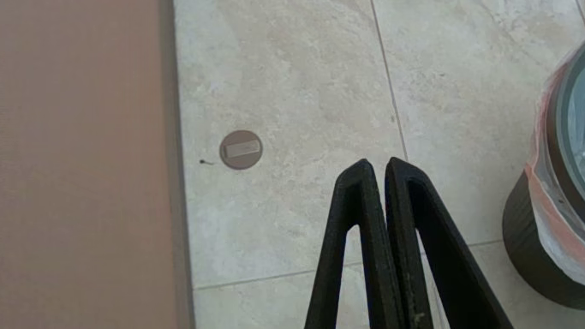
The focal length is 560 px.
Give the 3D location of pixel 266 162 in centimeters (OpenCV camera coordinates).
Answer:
(-3.1, -0.2, 72.2)

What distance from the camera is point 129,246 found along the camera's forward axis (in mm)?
526

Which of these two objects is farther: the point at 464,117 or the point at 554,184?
the point at 464,117

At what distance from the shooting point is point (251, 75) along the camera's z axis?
77.8 centimetres

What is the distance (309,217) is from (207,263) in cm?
13.5

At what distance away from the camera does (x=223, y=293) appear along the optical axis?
65.0 centimetres

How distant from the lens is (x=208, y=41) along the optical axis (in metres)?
0.81

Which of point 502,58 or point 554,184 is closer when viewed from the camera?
point 554,184

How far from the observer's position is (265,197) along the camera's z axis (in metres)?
0.70

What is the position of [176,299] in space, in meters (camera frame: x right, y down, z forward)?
(-0.121, 0.144, 0.595)

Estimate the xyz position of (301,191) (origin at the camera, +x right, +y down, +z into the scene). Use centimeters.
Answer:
(1.2, 3.4, 70.3)

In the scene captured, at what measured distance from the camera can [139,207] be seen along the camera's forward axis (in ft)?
1.83

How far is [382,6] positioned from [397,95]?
0.15 m

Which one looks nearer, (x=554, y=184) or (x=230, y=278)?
(x=554, y=184)

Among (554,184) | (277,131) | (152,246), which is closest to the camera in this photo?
(554,184)

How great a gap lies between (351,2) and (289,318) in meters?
0.46

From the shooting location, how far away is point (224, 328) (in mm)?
633

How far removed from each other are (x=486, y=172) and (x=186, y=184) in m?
0.38

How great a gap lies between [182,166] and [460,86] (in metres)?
0.38

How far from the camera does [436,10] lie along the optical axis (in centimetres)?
79.1

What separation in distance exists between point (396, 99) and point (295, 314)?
1.022 feet

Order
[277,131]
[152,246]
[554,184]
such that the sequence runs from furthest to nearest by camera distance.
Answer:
[277,131] > [152,246] > [554,184]

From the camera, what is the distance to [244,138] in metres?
0.74
